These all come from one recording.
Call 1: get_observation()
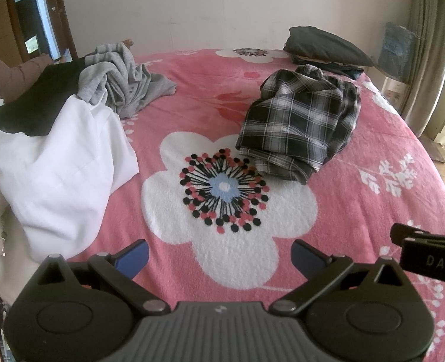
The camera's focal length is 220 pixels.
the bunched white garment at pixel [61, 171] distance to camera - 0.220m
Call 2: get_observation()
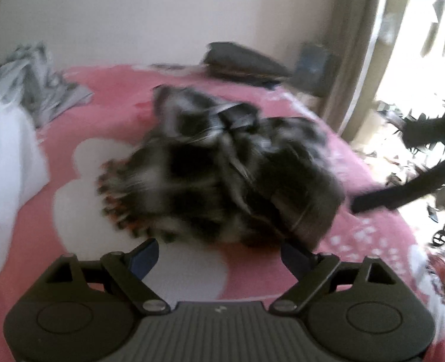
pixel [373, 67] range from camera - 1.359m
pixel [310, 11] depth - 1.234m
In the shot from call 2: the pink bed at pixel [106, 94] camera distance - 0.446m
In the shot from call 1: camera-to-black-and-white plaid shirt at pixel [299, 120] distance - 0.323m
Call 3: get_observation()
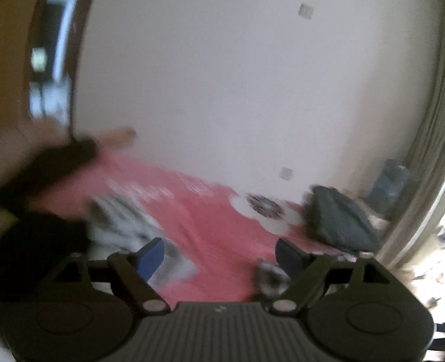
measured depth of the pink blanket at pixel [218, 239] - 0.563m
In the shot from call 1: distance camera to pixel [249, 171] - 0.329m
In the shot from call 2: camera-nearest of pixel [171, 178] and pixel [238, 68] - pixel [171, 178]
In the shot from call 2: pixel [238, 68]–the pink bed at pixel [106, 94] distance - 0.391m
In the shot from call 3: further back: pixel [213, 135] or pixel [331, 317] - pixel [213, 135]
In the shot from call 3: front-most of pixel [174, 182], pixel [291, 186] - pixel [174, 182]
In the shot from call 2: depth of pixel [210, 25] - 1.240m
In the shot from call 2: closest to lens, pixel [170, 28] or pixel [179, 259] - pixel [179, 259]
